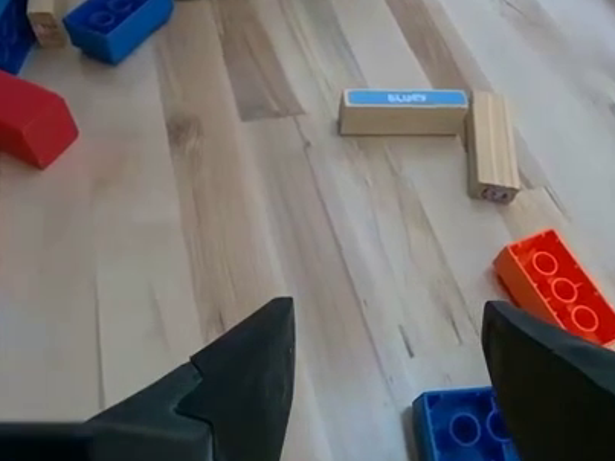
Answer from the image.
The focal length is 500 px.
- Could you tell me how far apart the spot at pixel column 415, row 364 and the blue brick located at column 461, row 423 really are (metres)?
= 0.038
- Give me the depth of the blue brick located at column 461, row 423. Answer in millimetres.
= 199
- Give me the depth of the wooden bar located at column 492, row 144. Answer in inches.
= 11.3
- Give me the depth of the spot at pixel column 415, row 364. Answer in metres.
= 0.231
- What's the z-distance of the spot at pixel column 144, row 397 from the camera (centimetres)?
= 6.5
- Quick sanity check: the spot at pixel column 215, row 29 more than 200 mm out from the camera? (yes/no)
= Yes.
